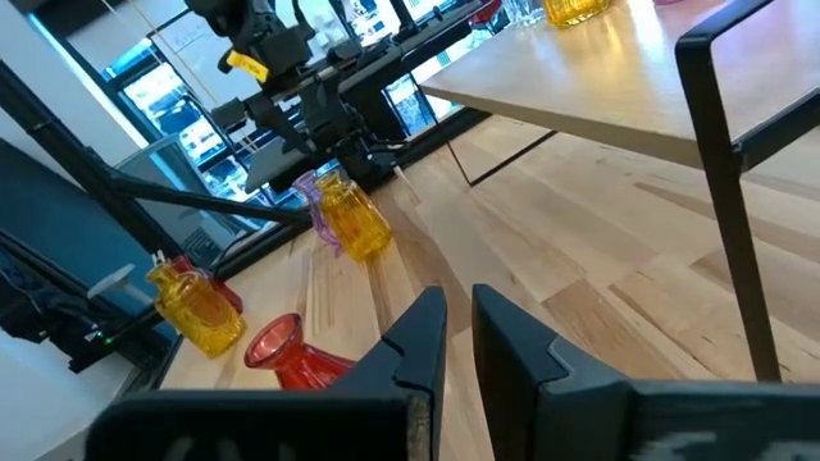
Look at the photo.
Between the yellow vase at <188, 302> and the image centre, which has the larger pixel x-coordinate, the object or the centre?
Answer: The centre.
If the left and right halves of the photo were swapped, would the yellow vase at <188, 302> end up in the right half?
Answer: Yes.
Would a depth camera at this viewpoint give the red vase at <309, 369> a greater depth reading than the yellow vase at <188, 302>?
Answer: No.
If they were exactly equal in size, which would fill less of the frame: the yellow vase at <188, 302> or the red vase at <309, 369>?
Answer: The yellow vase.
